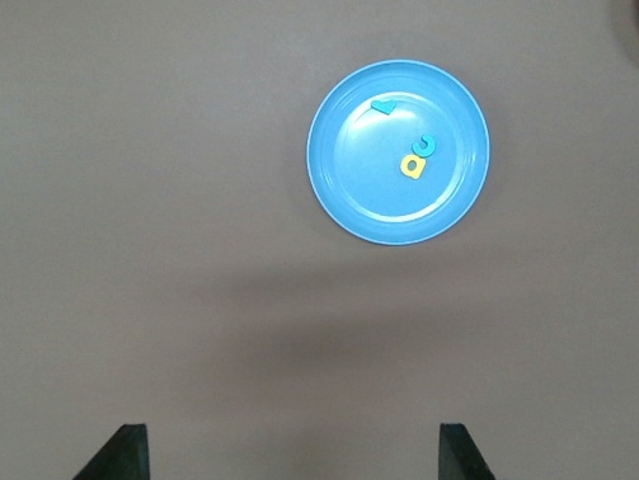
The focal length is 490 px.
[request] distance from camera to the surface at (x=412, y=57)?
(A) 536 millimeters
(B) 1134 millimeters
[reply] (A) 536 millimeters
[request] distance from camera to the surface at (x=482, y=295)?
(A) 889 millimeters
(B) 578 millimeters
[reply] (B) 578 millimeters
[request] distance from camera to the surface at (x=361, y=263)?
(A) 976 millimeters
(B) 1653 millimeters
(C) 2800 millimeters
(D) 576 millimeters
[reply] (D) 576 millimeters
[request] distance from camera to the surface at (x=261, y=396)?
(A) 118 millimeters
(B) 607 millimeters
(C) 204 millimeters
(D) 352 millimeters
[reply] (B) 607 millimeters
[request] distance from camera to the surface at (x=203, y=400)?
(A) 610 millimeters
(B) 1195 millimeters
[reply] (A) 610 millimeters
